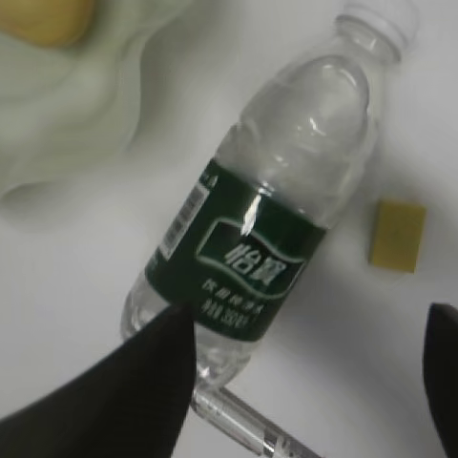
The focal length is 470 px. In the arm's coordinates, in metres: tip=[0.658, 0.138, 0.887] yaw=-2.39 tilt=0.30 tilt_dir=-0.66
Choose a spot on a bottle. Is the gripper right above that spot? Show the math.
Bottle: pixel (270, 200)
Where the gripper would land: (314, 259)
Error right in the picture ≈ -0.015 m
Error up in the picture ≈ 0.032 m
Picture right, in the arm's axes = (cos(yaw), sin(yaw)) = (cos(-2.39), sin(-2.39)) = (-0.731, -0.683)
Picture up, in the arm's axes = (-sin(yaw), cos(yaw)) = (0.683, -0.731)
Move = error right · picture right + error up · picture up = -0.015 · (-0.731, -0.683) + 0.032 · (0.683, -0.731) = (0.033, -0.013) m
Target = tip + move = (0.658, 0.138) + (0.033, -0.013) = (0.691, 0.125) m
Distance to move = √(0.033² + (-0.013)²) = 0.035 m
Lined up (within 0.02 m)? 0.035 ≥ 0.02, so no
